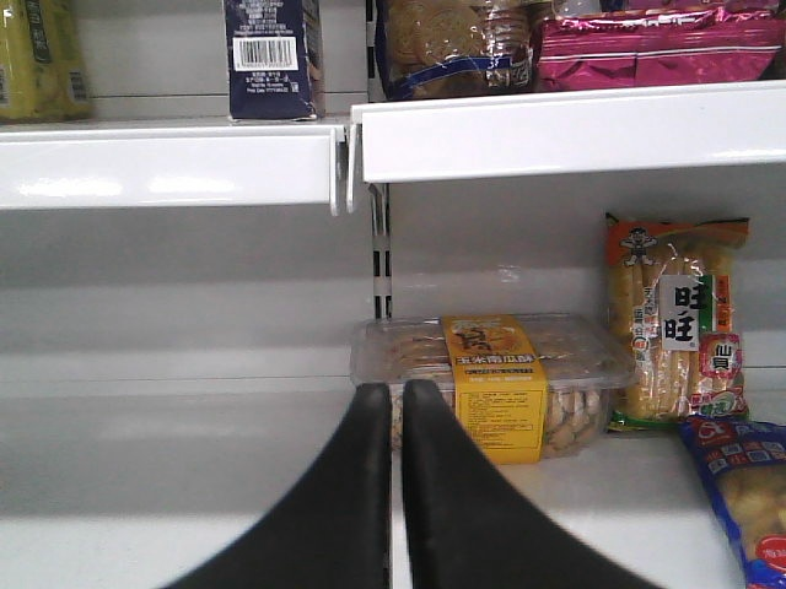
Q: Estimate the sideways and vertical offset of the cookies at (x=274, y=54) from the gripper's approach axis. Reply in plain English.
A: Shift 0.06m left and 0.07m up.
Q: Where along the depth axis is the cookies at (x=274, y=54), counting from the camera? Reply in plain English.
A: Its depth is about 0.30m.
